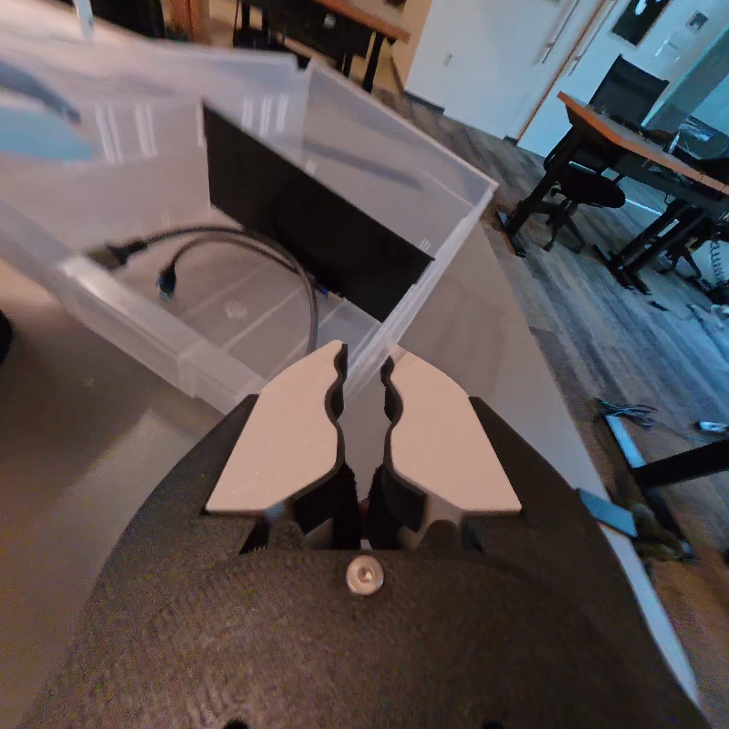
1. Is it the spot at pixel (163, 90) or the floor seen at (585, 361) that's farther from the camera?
The floor seen at (585, 361).
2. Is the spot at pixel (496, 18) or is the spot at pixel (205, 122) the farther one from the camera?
The spot at pixel (496, 18).
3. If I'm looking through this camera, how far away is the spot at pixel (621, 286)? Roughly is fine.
8ft.
